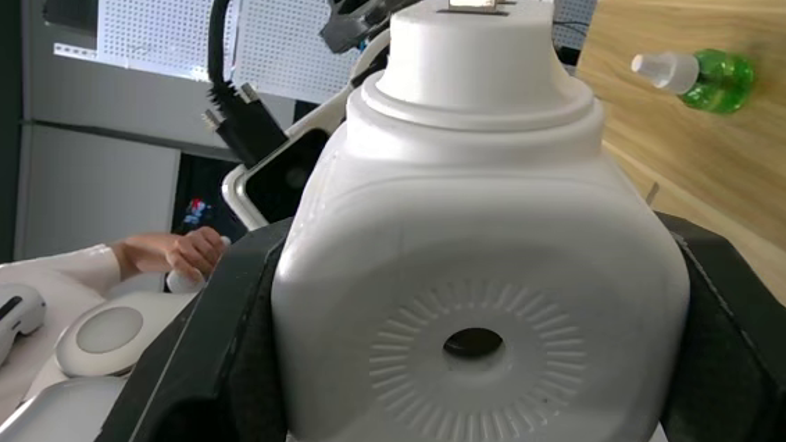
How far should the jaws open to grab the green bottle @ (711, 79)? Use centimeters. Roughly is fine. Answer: 4
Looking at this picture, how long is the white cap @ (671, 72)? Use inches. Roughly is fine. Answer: 2
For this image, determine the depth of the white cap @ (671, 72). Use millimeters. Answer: 386
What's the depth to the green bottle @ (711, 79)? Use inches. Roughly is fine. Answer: 15
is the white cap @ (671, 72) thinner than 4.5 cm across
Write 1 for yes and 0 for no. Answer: 1
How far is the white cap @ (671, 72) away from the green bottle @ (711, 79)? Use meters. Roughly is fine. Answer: 0.03
